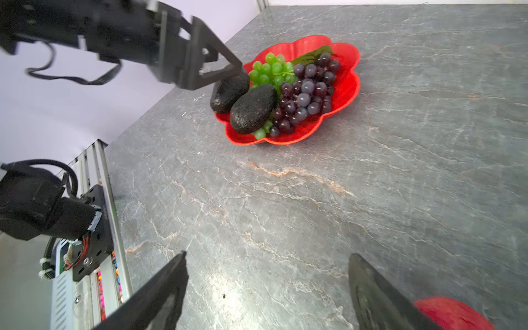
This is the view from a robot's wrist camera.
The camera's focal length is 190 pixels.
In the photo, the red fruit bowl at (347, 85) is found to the right of the gripper.
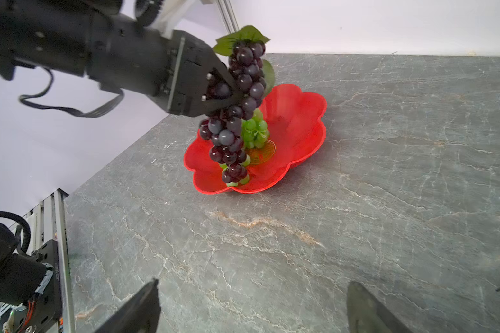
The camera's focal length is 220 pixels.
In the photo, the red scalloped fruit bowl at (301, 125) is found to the right of the gripper.
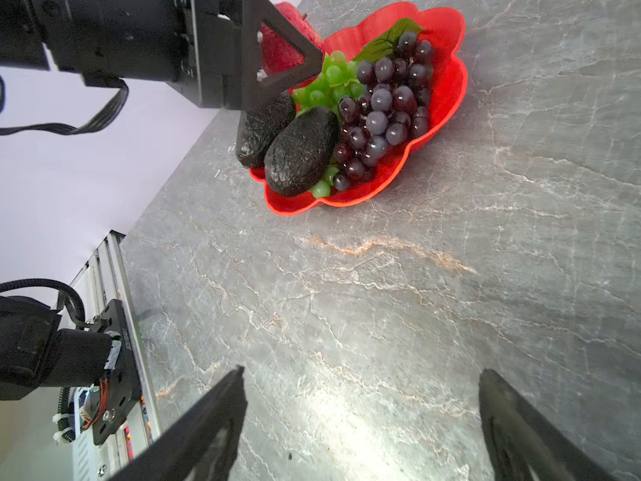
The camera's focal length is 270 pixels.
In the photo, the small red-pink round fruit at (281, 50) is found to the left of the gripper.
